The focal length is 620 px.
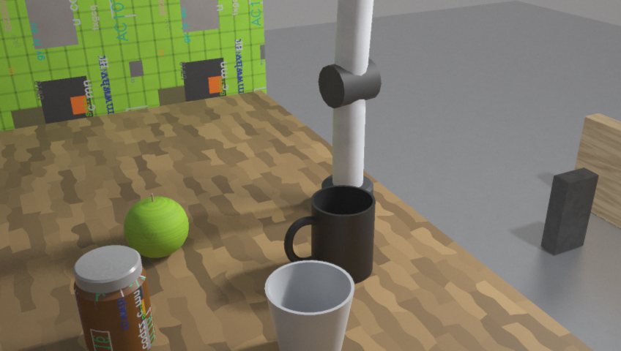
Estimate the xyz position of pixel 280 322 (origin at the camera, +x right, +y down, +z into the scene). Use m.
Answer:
(-0.027, 0.132, 0.558)

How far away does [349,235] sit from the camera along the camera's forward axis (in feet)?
2.226

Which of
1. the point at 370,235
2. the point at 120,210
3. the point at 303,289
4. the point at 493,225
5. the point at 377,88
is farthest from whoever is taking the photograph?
the point at 493,225

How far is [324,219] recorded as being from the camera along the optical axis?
0.678 meters

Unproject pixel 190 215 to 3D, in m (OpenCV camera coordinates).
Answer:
(-0.165, 0.055, 0.854)

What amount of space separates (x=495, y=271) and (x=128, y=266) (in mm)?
1787

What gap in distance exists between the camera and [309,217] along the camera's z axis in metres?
0.688

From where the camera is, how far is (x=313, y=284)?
61.6 centimetres

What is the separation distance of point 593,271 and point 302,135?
1491 mm

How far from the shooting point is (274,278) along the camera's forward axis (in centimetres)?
59.3

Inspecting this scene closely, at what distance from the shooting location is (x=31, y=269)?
2.434 feet

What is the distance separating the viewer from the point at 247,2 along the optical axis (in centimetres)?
124.0

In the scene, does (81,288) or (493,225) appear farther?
(493,225)

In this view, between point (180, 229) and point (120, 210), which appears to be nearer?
point (180, 229)

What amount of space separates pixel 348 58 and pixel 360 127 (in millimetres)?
97

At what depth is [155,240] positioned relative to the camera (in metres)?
0.724

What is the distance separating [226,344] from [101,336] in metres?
0.121
